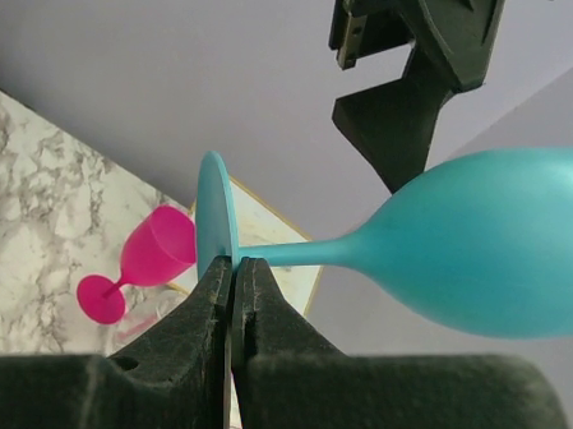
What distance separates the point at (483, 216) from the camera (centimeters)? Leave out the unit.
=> 17.6
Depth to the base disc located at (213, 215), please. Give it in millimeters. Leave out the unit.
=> 171
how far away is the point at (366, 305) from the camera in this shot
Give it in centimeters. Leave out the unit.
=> 98.9
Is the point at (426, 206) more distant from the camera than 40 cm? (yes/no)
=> No.
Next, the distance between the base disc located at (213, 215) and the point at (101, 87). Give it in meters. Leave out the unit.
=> 0.733
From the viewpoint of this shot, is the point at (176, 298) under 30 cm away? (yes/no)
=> No.
